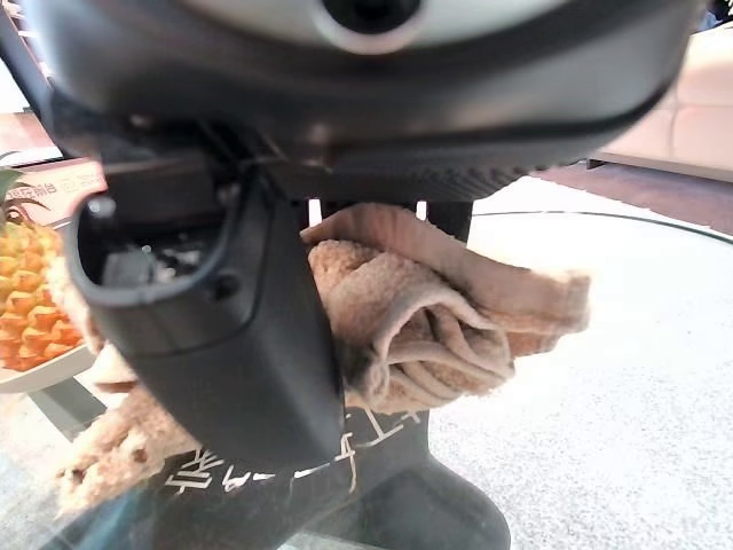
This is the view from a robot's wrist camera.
Along the camera's viewing axis, the point at (299, 102) is five centimetres out.
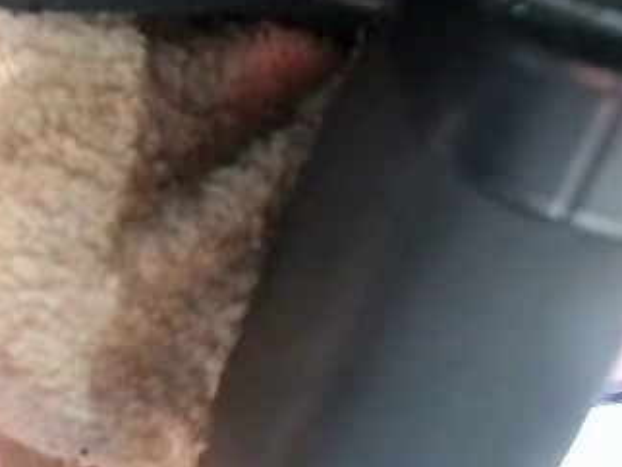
Along the camera's viewing axis, the point at (116, 359) is seven centimetres out.
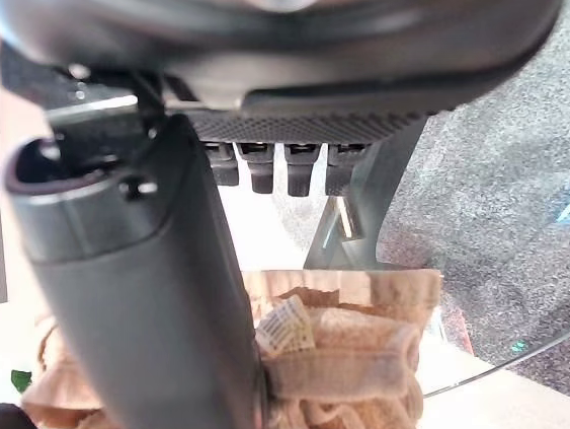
Along the camera's viewing axis, the point at (495, 292) is fifty-five centimetres out.
